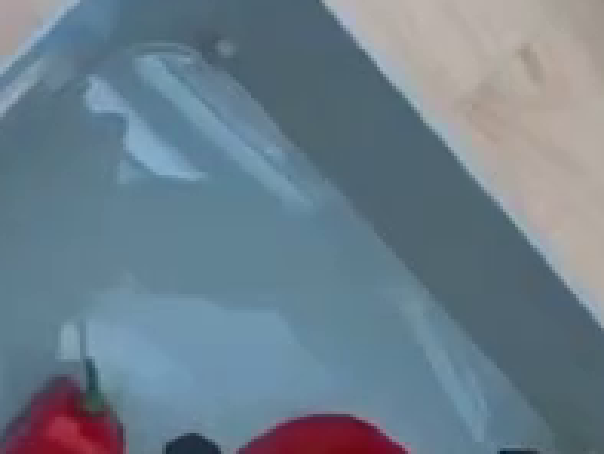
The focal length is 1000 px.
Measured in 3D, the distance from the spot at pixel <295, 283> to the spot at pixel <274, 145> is 37 millimetres.
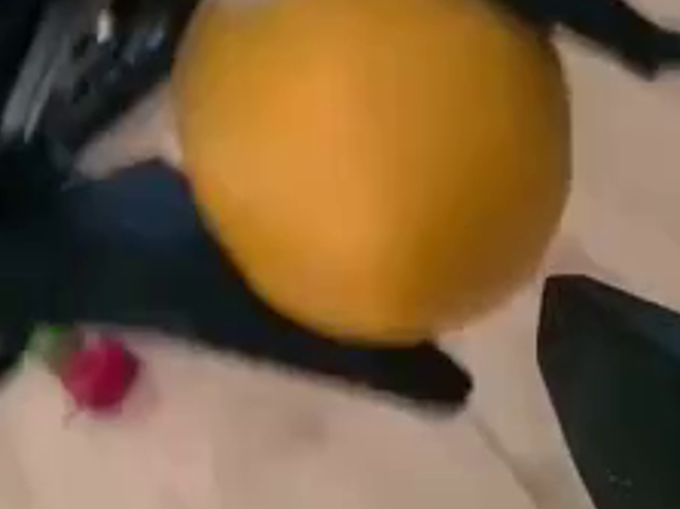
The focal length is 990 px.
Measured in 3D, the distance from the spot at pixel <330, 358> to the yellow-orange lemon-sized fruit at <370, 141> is 40 millimetres.
